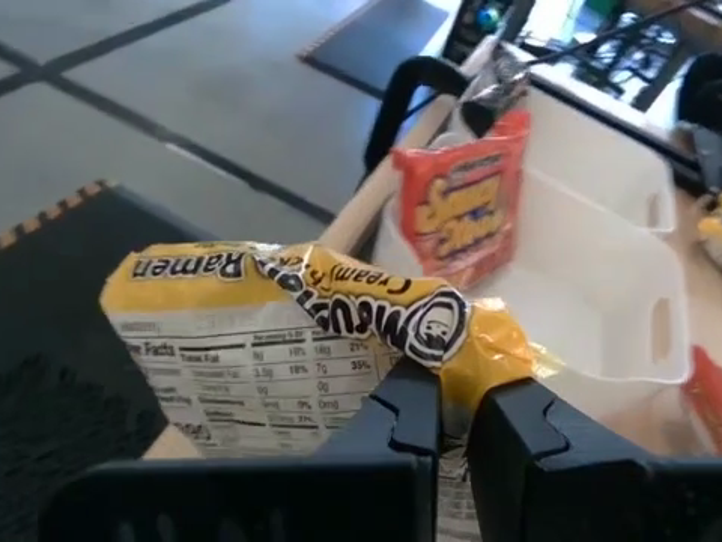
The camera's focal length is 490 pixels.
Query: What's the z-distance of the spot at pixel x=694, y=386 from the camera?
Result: 289 millimeters
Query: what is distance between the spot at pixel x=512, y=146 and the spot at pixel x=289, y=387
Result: 252 millimeters
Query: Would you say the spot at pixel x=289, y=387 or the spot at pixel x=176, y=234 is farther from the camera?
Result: The spot at pixel x=176, y=234
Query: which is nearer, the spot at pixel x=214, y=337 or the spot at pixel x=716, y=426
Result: The spot at pixel x=214, y=337
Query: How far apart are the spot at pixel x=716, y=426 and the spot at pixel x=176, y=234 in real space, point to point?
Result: 1317 millimeters
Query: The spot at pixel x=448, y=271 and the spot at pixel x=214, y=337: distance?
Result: 201 millimeters
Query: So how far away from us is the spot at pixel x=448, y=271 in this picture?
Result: 299 millimeters
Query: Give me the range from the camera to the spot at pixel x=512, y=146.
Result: 312 millimeters
